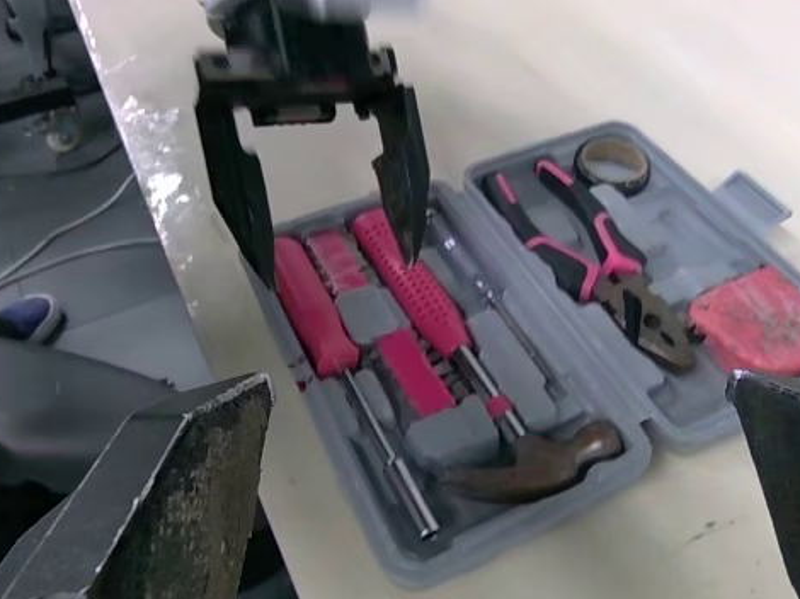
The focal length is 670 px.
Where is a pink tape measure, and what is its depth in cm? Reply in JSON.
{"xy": [761, 319], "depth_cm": 30.8}
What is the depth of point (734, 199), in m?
0.360
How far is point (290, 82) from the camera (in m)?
0.244
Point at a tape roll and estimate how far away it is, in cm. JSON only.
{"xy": [618, 162], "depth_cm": 38.2}
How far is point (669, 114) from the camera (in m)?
0.437
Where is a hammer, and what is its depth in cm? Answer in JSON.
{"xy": [533, 467], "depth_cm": 26.5}
